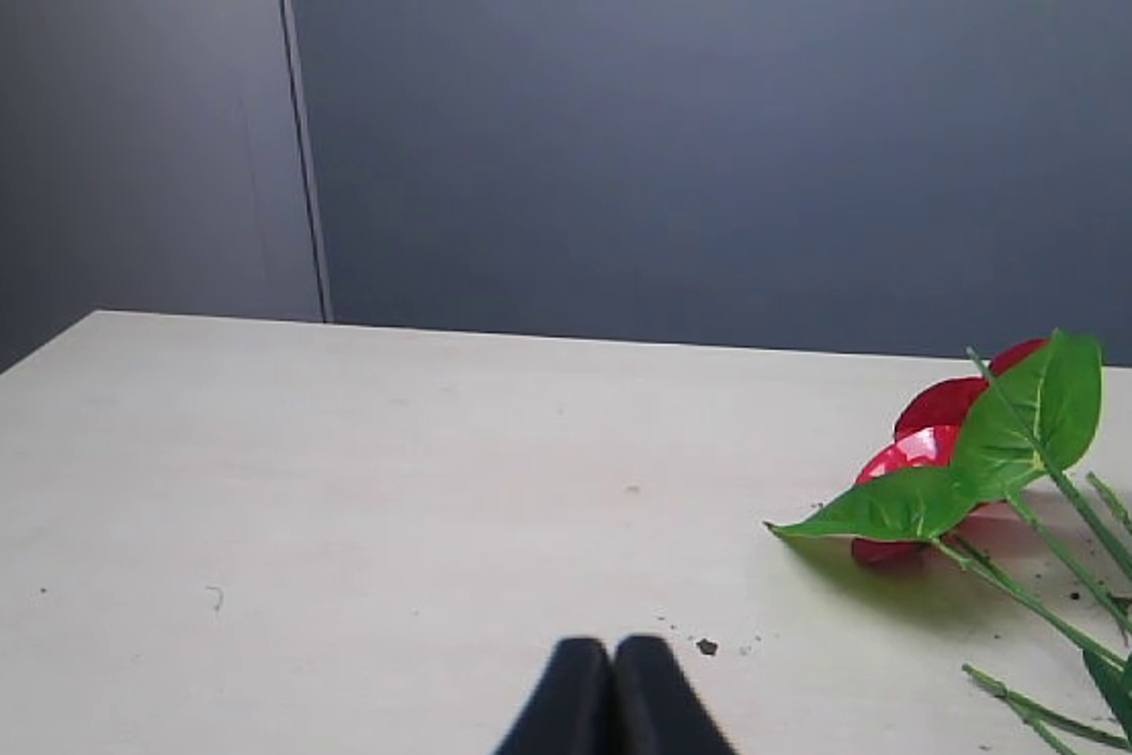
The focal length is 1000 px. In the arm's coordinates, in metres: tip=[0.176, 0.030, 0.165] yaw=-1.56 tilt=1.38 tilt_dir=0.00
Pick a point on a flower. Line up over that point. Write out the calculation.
Flower: at (930, 451)
Going straight down, the gripper lands: below the image
Error right in the image: about 0.162 m
Error up in the image: about 0.317 m
Image right, in the arm's axes = (cos(yaw), sin(yaw)) = (cos(-1.56), sin(-1.56)) = (0.011, -1.000)
Image up, in the arm's axes = (-sin(yaw), cos(yaw)) = (1.000, 0.011)
Move = error right * image right + error up * image up = 0.162 * (0.011, -1.000) + 0.317 * (1.000, 0.011) = (0.319, -0.159) m
Target = tip + move = (0.176, 0.030) + (0.319, -0.159) = (0.495, -0.129) m
Length of the move = sqrt(0.319^2 + (-0.159)^2) = 0.356 m
Lined up already (within 0.02 m)? 0.356 >= 0.02, so no
